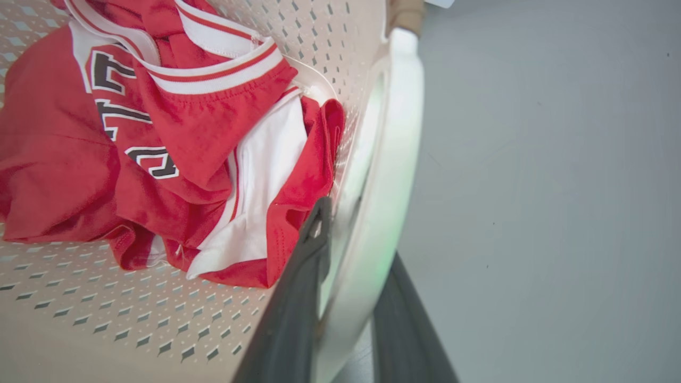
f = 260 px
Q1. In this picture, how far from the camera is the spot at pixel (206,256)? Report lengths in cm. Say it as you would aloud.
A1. Eighteen centimetres

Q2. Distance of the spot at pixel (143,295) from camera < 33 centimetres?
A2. Yep

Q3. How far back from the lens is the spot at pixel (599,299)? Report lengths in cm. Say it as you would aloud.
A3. Twenty-seven centimetres

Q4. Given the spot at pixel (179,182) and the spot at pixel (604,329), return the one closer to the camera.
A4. The spot at pixel (179,182)

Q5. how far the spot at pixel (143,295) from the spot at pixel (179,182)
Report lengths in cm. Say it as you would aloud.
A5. Eight centimetres

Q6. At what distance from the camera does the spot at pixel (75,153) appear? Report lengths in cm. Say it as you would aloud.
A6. Seventeen centimetres

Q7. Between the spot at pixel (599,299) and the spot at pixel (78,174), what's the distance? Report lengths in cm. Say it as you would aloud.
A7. Forty-eight centimetres

